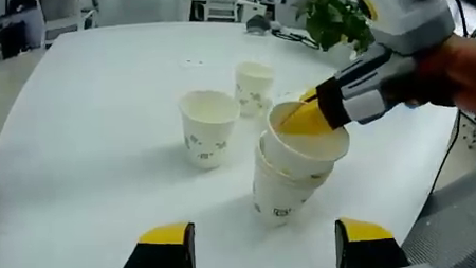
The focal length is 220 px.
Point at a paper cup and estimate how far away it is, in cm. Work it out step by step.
Pixel: (211, 113)
Endpoints: (209, 91), (209, 167)
Apparent span = 167 - 91 = 76 px
True span ≈ 9.9 cm
Depth = focal length · true span / apparent span = 220 · 9.9 / 76 = 28.7 cm
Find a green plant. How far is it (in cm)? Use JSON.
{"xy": [335, 19], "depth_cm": 75.4}
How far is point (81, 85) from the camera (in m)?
0.380
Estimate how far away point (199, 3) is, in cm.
275.0
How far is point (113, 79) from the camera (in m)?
0.426
